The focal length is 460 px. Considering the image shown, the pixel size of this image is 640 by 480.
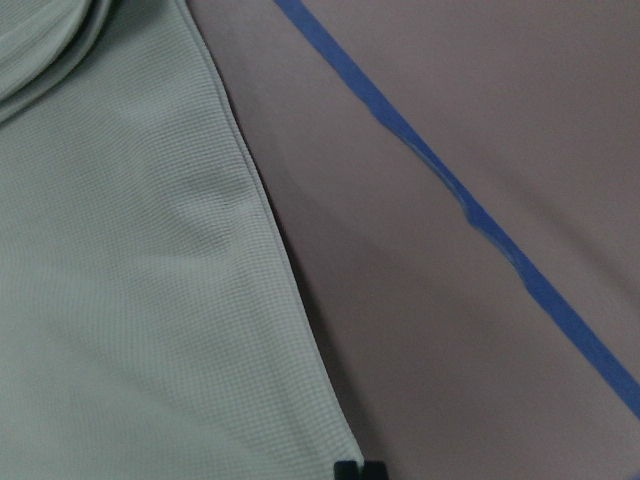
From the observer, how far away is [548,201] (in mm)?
209

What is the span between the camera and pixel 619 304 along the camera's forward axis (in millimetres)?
204

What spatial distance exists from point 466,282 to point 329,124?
99mm

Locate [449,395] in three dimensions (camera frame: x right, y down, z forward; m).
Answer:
(0.059, 0.072, 0.213)

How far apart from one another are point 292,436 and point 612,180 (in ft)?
0.589

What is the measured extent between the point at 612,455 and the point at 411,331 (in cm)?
10.2

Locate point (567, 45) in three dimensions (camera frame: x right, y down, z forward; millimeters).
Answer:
(112, -88, 209)

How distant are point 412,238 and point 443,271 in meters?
0.021

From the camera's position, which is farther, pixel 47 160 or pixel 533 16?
pixel 47 160

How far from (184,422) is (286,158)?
5.36 inches

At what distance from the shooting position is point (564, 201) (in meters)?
0.208

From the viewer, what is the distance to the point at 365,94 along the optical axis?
22.2 centimetres

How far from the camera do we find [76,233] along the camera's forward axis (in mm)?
240

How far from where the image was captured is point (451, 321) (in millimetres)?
214

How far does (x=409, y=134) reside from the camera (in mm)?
218

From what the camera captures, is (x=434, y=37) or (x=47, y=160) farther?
(x=47, y=160)

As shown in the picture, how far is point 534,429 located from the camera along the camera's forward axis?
0.681 ft

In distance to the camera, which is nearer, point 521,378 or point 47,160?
point 521,378

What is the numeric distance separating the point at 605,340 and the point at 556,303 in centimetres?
2.6

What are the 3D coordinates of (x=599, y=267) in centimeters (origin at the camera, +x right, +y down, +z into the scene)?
(12.4, 1.3, 20.5)

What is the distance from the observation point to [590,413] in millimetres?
204
